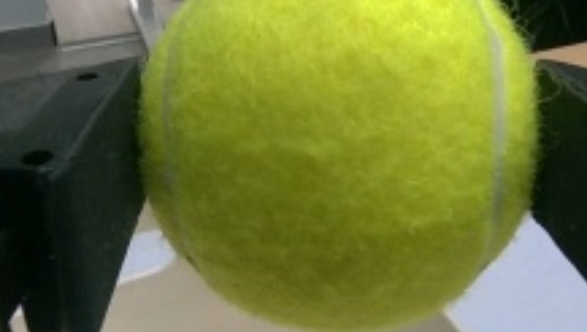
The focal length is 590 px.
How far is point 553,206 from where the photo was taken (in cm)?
9.8

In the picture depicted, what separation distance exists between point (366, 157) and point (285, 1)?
25 mm

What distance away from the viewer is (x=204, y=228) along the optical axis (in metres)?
0.09

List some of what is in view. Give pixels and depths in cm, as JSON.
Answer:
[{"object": "ball", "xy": [339, 133], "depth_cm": 8.1}]

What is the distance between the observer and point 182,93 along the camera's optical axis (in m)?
0.09

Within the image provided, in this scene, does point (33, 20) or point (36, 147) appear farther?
point (33, 20)

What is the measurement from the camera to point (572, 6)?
5.016ft

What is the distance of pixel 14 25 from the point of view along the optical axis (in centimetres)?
155.2

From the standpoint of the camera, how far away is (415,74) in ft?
0.26

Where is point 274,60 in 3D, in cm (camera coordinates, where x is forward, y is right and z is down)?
(8.1, -0.3, -1.5)

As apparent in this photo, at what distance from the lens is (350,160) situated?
3.19 inches

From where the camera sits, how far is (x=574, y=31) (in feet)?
5.05

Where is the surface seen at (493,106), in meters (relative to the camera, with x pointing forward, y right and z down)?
(0.085, 0.029, -0.009)

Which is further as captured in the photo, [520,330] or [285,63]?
[520,330]

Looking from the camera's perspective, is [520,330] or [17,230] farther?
[520,330]

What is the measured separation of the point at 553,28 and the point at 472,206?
1.68 metres

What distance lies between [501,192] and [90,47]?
5.779ft

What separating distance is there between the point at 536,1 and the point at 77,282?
1854mm
